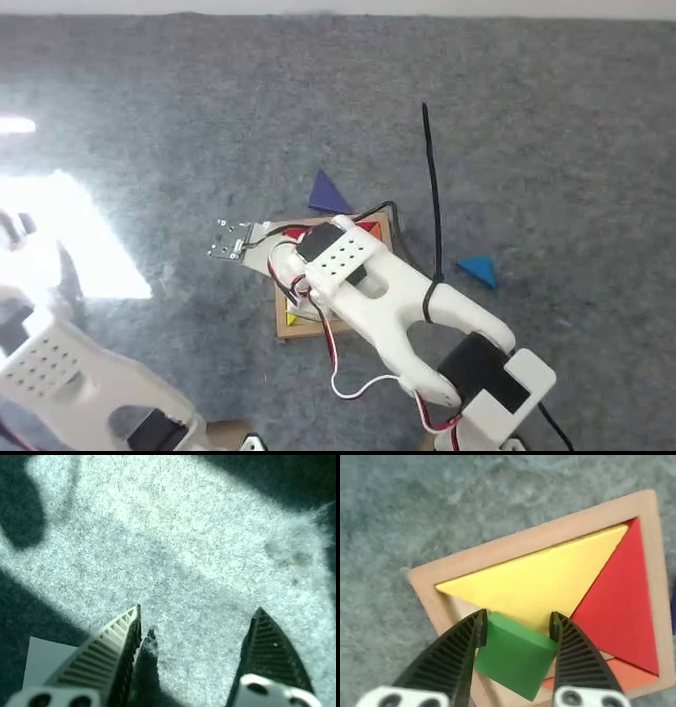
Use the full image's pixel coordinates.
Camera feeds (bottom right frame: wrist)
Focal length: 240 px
The yellow triangle at (539, 578) and the red triangle at (618, 607): distance? No need to be exact.
Around 4 cm, point to point.
Depth-wise, how much farther is the small orange triangle at (623, 673) than the square wooden tray at (539, 536)? No need to be exact.
Around 3 cm deeper.
does the camera sit more than 20 cm from the red triangle at (618, 607)
No
For this image, determine the depth of the spot at pixel (552, 560). No need to be exact.
About 12 cm.
What's the z-distance of the spot at pixel (466, 674) from the camera? No need to be exact.
Around 9 cm.
In this picture, how far from the camera is the green square at (516, 657)? No need to be exact.
I'd estimate 11 cm.
what is distance of the spot at pixel (510, 533) to the camera
No need to be exact.
The spot at pixel (510, 533) sits about 12 cm away.
